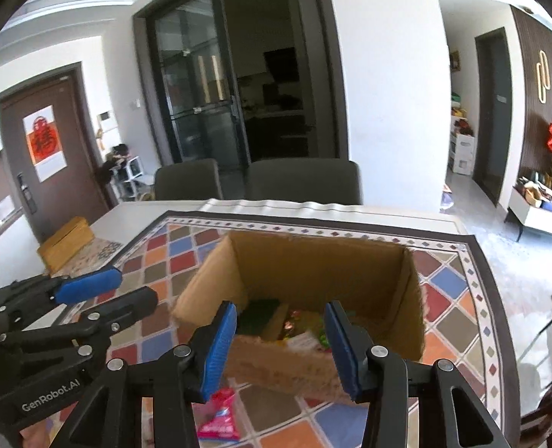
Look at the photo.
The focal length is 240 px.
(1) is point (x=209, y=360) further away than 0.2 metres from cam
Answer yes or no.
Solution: no
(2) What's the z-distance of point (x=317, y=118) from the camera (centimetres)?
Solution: 142.7 centimetres
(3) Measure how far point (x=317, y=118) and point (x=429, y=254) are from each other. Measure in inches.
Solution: 49.8 inches
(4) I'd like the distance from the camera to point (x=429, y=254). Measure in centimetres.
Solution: 41.6 centimetres
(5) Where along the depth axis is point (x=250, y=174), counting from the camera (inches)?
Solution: 29.8 inches
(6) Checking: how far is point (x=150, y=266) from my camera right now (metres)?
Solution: 0.525 metres
